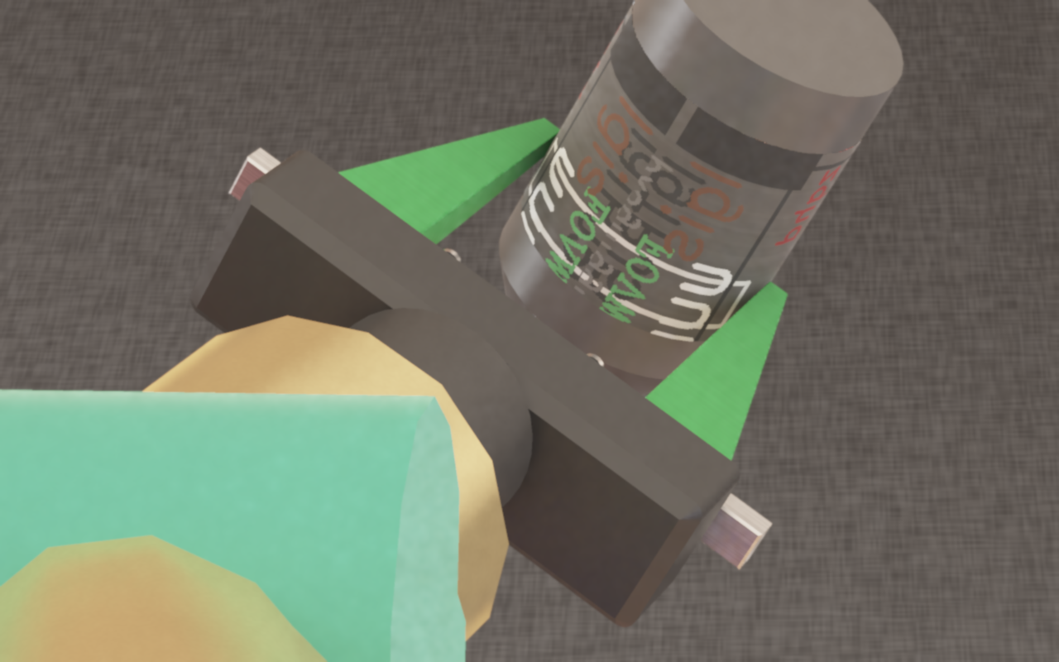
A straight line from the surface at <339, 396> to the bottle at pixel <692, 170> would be 17 cm long.
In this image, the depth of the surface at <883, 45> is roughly 78 cm.
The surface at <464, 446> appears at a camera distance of 65 cm.
